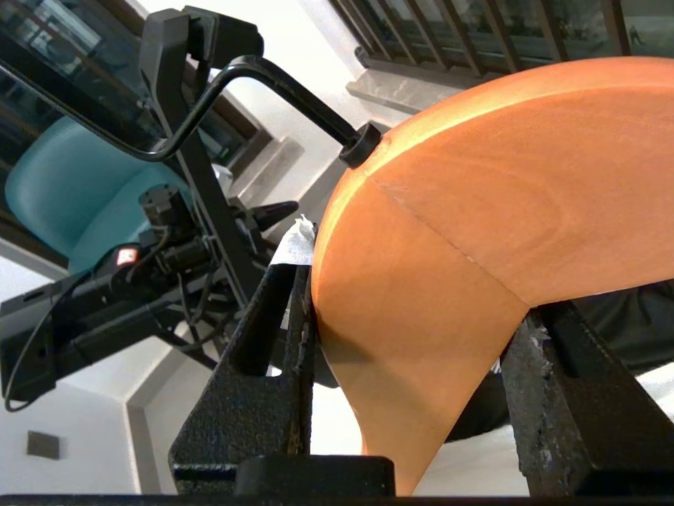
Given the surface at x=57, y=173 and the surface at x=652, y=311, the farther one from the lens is the surface at x=57, y=173.
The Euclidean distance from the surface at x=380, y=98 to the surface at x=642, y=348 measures 1.08 metres.
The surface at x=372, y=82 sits 1.45 metres from the camera.
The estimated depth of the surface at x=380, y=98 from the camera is 1.41 metres.
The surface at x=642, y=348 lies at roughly 0.57 metres from the camera.
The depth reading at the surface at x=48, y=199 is 1.30 metres.
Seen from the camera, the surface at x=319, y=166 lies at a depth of 1.74 metres.
